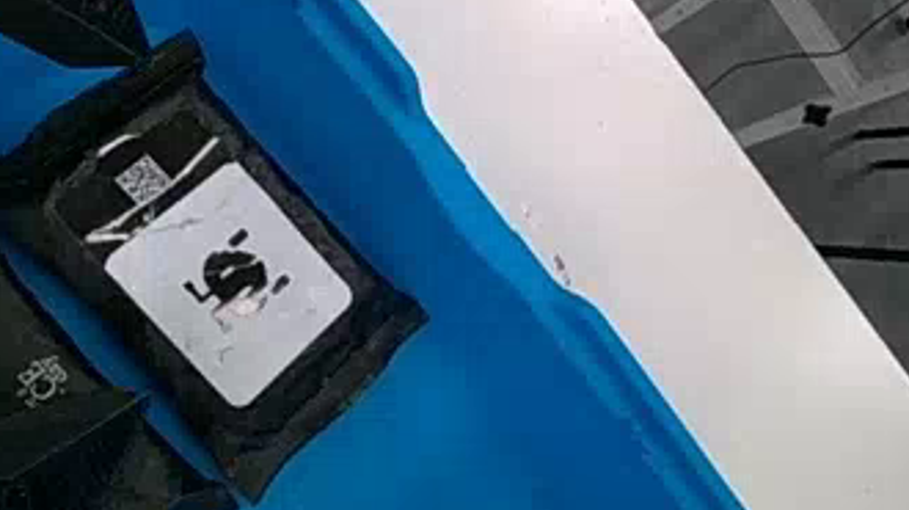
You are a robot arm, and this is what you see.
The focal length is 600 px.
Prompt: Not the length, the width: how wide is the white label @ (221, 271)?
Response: That'd be about 6.6 centimetres.

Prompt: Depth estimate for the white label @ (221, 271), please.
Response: 20.2 centimetres, roughly.

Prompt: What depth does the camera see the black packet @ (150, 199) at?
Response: It's roughly 19.8 centimetres from the lens.

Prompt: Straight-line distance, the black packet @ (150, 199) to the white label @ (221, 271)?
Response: Straight line: 3.3 centimetres.

